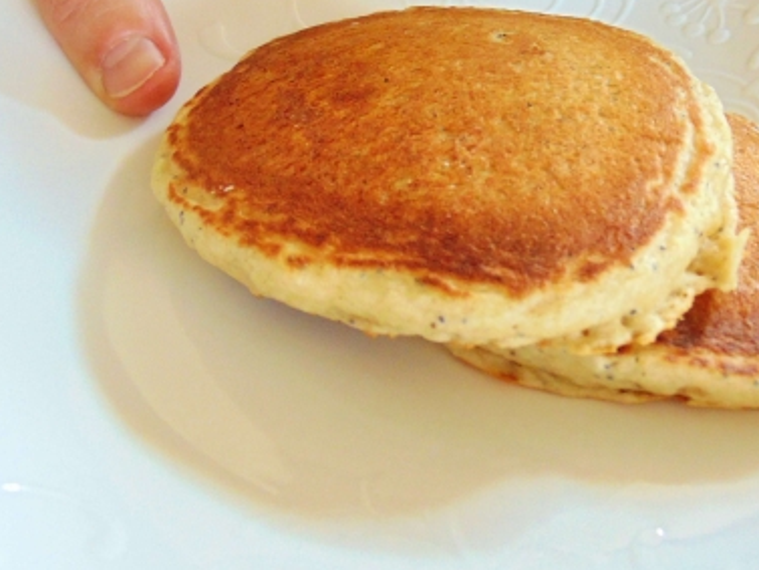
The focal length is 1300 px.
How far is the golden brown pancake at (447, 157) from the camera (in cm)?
25.2
